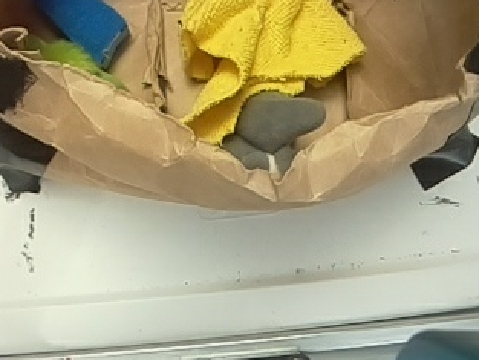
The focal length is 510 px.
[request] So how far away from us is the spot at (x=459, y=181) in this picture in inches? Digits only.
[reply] 11.8
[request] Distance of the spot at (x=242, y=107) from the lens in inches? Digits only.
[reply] 9.9
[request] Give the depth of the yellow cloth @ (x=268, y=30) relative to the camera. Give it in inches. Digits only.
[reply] 10.5
